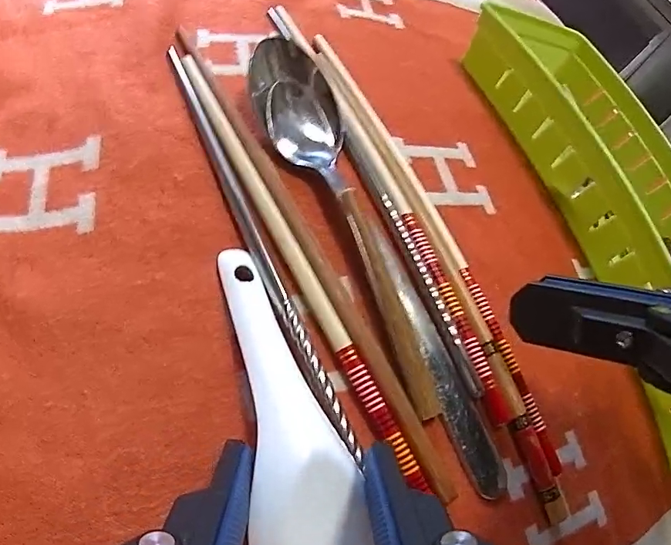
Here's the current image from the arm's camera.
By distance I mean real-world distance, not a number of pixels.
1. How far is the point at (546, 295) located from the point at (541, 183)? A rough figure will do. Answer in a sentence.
The segment joining the point at (546, 295) and the point at (541, 183) has a length of 0.14 metres.
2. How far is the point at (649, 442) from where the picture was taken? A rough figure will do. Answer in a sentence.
The distance between the lens and the point at (649, 442) is 0.19 metres.
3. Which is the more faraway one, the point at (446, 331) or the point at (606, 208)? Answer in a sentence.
Measured from the camera, the farther of the point at (446, 331) and the point at (606, 208) is the point at (606, 208).
